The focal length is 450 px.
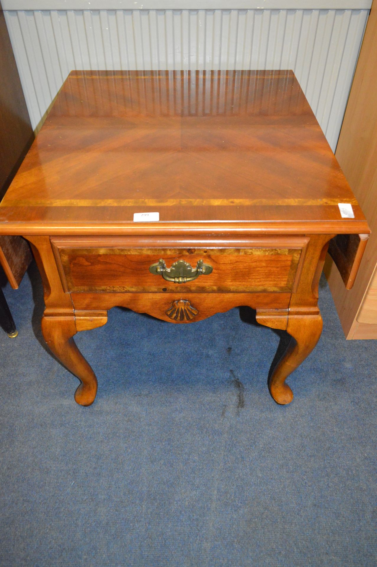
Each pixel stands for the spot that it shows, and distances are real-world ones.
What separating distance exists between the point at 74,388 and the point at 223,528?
0.61m

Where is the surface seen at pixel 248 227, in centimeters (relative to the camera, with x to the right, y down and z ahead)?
(12, -11, 90)

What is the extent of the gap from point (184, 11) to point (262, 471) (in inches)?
57.8

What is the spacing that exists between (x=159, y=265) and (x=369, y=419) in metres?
0.85

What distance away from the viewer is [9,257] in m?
0.99

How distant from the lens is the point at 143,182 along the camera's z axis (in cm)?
101

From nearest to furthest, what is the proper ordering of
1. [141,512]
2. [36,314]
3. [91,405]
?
[141,512] < [91,405] < [36,314]

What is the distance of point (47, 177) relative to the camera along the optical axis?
103 centimetres

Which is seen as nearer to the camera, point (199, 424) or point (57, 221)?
point (57, 221)

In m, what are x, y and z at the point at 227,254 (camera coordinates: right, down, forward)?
(0.08, -0.06, 0.95)

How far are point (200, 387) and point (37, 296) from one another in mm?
729

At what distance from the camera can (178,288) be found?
1.04m

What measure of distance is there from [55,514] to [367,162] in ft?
4.48

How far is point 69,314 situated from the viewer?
3.58ft

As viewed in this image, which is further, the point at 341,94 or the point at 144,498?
the point at 341,94

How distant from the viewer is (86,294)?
3.47 feet

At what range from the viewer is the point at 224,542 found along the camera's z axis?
3.63ft

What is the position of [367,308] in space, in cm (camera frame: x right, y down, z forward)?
(58, 8, 144)

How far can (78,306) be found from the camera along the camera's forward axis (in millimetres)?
1089

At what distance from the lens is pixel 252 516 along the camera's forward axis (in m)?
1.15

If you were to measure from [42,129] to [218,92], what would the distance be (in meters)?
0.53

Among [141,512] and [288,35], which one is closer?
[141,512]

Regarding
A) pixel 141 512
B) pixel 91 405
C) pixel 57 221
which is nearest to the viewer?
pixel 57 221
